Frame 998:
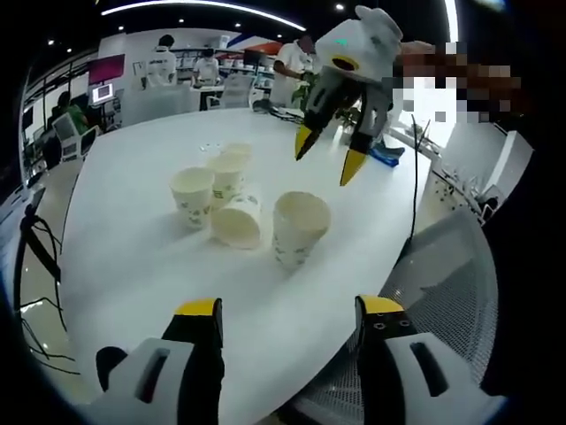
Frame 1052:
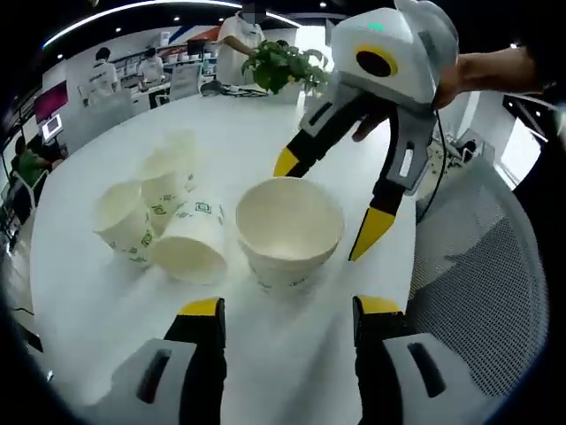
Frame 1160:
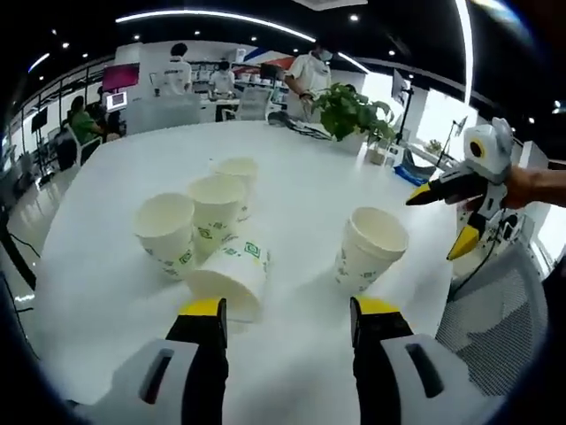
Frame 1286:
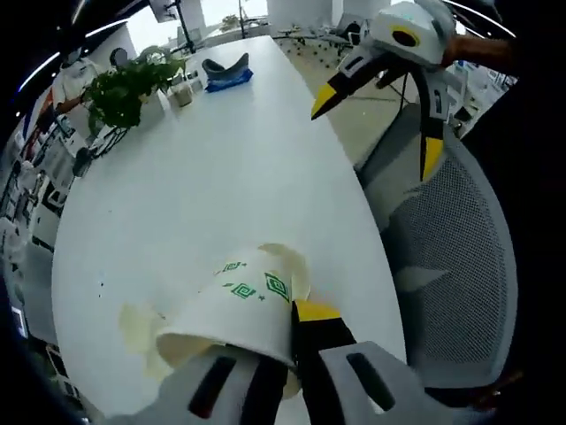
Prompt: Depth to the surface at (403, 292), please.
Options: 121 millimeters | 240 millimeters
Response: 240 millimeters

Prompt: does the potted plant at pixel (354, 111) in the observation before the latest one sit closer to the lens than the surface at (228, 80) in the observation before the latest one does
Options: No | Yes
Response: Yes

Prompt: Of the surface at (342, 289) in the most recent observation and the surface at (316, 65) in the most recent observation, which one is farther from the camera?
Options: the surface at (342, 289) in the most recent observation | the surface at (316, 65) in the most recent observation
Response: the surface at (316, 65) in the most recent observation

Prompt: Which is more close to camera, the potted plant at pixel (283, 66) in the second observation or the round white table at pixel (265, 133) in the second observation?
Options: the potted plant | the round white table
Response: the round white table

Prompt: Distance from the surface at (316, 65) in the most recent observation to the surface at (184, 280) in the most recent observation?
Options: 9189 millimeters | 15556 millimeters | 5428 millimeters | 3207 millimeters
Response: 3207 millimeters

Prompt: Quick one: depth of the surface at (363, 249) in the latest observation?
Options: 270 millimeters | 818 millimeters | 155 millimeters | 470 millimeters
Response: 270 millimeters

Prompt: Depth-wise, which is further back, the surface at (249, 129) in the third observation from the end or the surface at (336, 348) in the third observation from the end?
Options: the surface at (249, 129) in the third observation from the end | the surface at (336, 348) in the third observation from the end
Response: the surface at (249, 129) in the third observation from the end

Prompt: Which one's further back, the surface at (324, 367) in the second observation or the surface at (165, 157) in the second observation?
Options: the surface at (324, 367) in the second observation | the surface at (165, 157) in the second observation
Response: the surface at (165, 157) in the second observation

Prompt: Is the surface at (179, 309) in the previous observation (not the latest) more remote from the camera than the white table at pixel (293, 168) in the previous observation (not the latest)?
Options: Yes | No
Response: No

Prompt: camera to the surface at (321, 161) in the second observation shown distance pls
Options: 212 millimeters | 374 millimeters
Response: 374 millimeters

